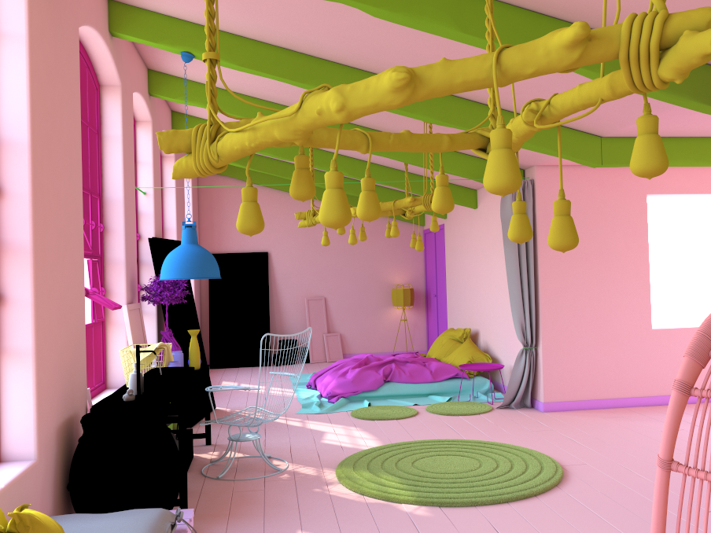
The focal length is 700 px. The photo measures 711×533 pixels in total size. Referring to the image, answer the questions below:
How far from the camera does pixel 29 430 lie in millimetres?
3935

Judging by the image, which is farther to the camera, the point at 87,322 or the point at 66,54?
the point at 87,322

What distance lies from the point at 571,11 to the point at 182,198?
26.3 ft

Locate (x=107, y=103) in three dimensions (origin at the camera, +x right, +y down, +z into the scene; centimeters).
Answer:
(-231, -152, 653)

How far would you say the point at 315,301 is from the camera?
545 inches

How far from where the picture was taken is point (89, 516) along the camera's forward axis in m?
3.65

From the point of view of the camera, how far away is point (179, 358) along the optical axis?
264 inches

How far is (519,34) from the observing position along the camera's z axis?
437 centimetres

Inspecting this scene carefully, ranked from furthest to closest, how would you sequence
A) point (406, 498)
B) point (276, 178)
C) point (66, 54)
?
point (276, 178) > point (406, 498) > point (66, 54)

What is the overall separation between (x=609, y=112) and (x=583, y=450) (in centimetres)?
307

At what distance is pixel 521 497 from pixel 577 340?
3592 mm

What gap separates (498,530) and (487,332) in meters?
5.88

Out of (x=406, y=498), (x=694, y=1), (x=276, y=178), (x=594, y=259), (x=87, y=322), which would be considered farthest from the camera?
(x=276, y=178)

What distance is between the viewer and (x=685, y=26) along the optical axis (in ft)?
5.56

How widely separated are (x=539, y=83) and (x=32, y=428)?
4391mm

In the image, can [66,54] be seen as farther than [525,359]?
No

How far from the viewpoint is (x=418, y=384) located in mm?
9513

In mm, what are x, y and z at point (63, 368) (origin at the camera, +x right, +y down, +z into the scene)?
(-1847, 644, 4452)

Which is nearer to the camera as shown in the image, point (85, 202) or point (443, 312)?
point (85, 202)

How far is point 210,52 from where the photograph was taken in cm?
260

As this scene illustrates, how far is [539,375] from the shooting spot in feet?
27.3

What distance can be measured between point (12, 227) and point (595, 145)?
5.04 m

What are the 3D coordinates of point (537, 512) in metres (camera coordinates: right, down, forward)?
(1.26, 1.71, 4.82)
